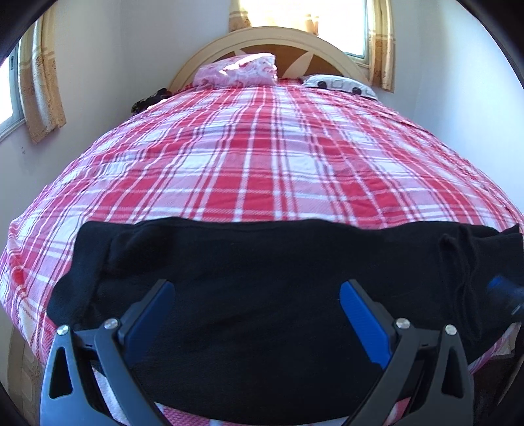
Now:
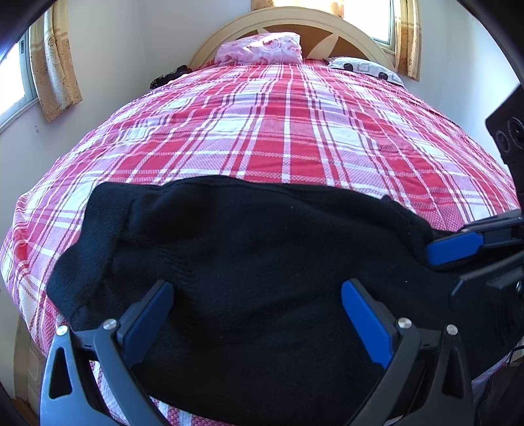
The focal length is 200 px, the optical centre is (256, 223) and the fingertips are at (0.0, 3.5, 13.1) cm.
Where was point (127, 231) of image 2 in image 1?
[108, 265]
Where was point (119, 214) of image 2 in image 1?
[101, 251]
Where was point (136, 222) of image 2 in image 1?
[114, 258]
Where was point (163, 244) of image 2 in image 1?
[135, 275]
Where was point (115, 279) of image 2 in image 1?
[100, 302]
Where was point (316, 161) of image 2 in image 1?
[268, 194]
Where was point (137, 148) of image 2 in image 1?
[116, 184]
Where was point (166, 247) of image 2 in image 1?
[138, 277]
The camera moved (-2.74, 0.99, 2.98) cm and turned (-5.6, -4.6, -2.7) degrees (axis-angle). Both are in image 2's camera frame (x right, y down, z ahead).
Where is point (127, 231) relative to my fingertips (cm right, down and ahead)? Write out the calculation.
Same point in image 1: (108, 265)
Lens distortion: too large to triangulate
Depth: about 11.2 cm
Right of the camera: about -8.5 cm
Down from the camera: about 0.5 cm
Offset = (right, down, depth) - fingertips = (-8.5, 0.5, 11.2) - (0.0, 3.5, 13.1) = (-8.5, -3.0, -1.9) cm
Between the fingers? no
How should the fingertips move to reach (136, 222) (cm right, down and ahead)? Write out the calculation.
Same point in image 1: (114, 258)
Lens distortion: too large to triangulate
Depth: about 11.4 cm
Right of the camera: about -7.8 cm
Down from the camera: about 0.0 cm
Offset = (right, down, depth) - fingertips = (-7.8, 0.0, 11.4) - (0.0, 3.5, 13.1) = (-7.8, -3.5, -1.7) cm
Between the fingers? no
